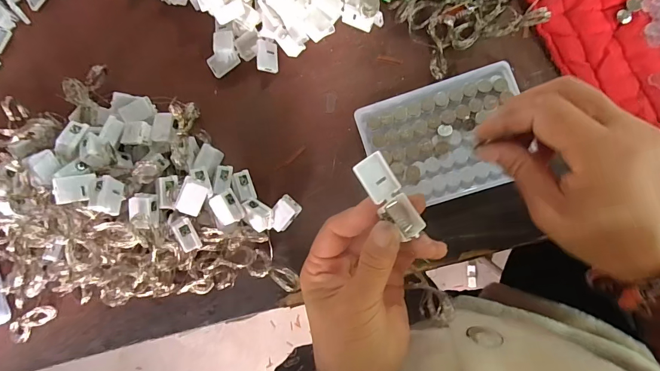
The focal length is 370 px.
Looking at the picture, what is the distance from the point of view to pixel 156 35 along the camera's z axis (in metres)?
0.359

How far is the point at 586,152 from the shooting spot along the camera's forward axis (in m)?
0.185

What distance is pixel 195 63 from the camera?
0.353 m

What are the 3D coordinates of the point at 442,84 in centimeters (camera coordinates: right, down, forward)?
(9.2, -8.3, 30.5)

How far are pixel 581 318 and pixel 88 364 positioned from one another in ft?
4.165

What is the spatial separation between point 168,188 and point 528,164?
0.848 ft

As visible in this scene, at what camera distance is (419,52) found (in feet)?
1.049

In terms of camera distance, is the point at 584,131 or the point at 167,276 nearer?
the point at 584,131

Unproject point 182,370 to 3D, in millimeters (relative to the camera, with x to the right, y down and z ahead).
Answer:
(-426, 532, 1068)

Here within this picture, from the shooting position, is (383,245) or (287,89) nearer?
(383,245)

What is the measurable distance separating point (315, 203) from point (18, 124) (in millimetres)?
256

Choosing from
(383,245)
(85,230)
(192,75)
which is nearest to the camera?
(383,245)

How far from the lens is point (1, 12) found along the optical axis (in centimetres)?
37.6

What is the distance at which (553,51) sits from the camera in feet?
0.987

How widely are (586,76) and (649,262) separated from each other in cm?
16.6

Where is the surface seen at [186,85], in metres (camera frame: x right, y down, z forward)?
(-0.135, -0.094, 0.349)

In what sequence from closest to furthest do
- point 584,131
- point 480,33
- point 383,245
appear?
1. point 584,131
2. point 383,245
3. point 480,33

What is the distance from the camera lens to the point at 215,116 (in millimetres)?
345

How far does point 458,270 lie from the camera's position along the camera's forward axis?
951 mm

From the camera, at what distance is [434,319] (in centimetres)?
25.0

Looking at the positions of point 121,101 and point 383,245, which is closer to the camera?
point 383,245

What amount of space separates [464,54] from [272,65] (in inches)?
6.63

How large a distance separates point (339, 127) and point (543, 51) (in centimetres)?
17.9
